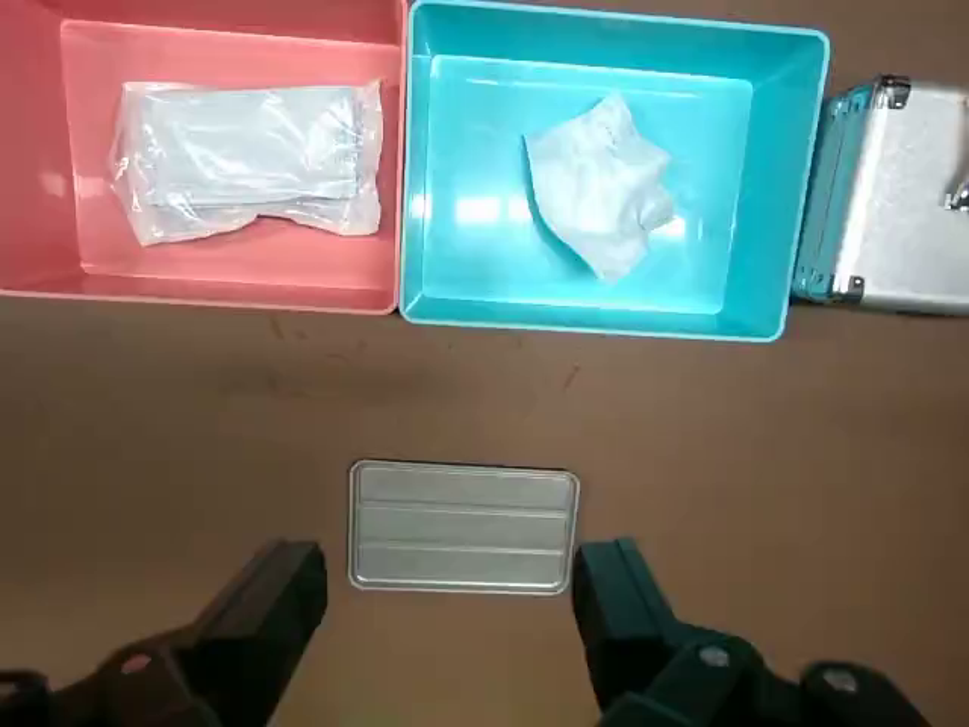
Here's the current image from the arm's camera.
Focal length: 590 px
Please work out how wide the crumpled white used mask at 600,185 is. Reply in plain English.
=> 11.9 cm wide.
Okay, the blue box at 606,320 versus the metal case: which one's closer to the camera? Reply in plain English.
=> The metal case, I think.
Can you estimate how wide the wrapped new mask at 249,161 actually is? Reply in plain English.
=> Close to 11.2 cm.
